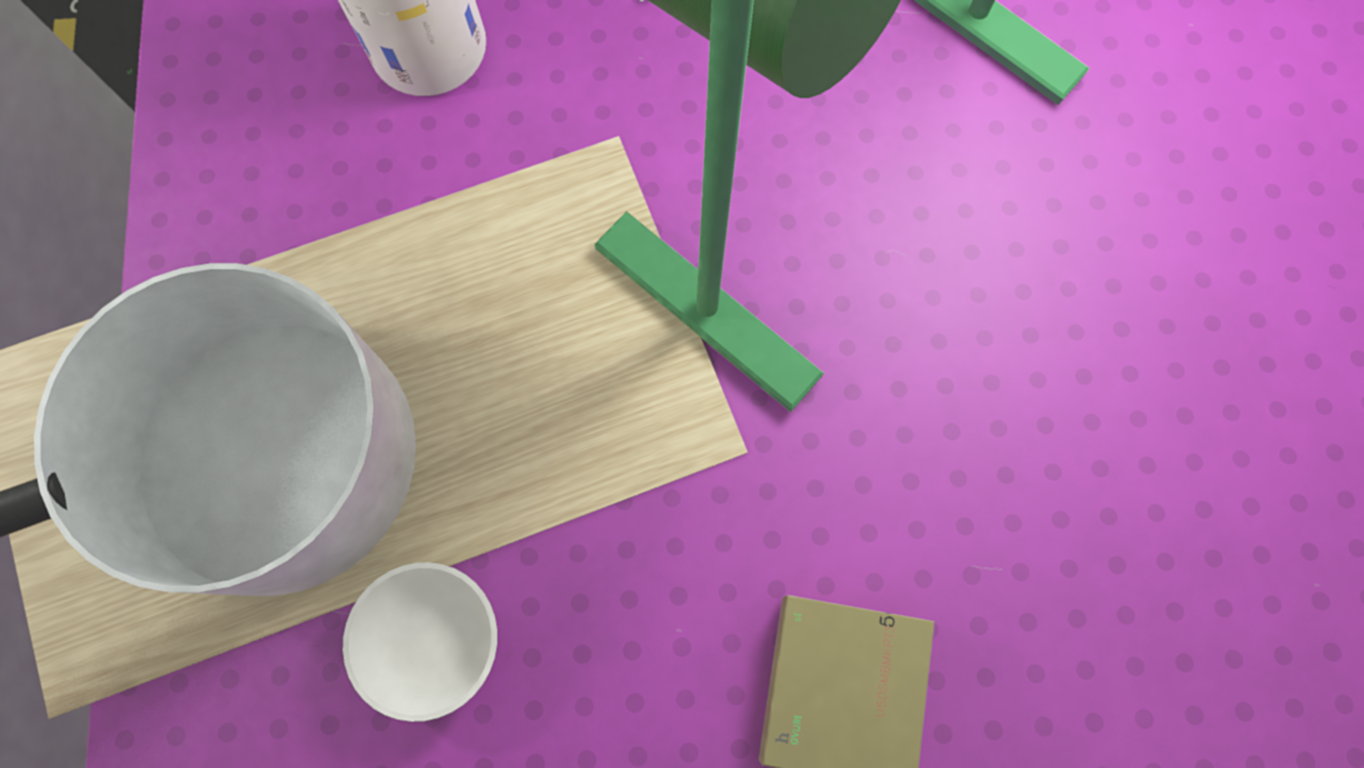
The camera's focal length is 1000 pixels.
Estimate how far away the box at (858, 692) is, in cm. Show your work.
Physical size: about 8.3 cm
Opposite edges: (771, 680), (925, 702)
Size in the image = sqrt((925 - 771)^2 + (702 - 680)^2) = 156 px
Distance = focal length * physical size / size in the image = 1000 * 8.3 / 156 = 53.2 cm
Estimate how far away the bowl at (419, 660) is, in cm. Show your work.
Physical size: about 8.4 cm
Opposite edges: (419, 563), (419, 720)
Size in the image = 720 - 563 = 157 px
Distance = focal length * physical size / size in the image = 1000 * 8.4 / 157 = 53.5 cm
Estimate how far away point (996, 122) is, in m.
0.66
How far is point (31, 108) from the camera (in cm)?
112.1
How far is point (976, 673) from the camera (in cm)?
56.8
